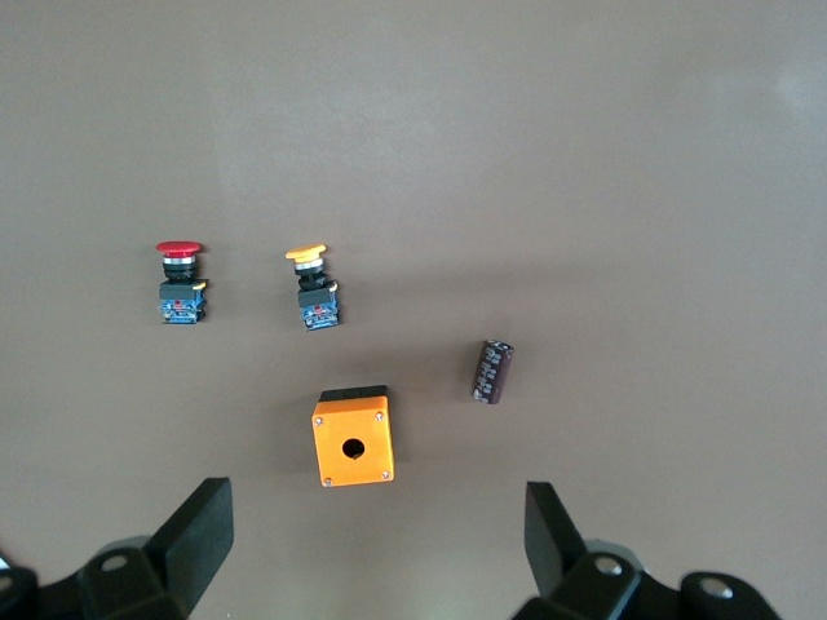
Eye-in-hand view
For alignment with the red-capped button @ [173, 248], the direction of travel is left.
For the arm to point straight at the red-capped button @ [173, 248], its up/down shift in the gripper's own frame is 3.3 inches up.
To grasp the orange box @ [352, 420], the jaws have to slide left.
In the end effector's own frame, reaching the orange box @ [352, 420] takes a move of 1.9 inches left, 3.2 inches down and 12.3 inches forward.
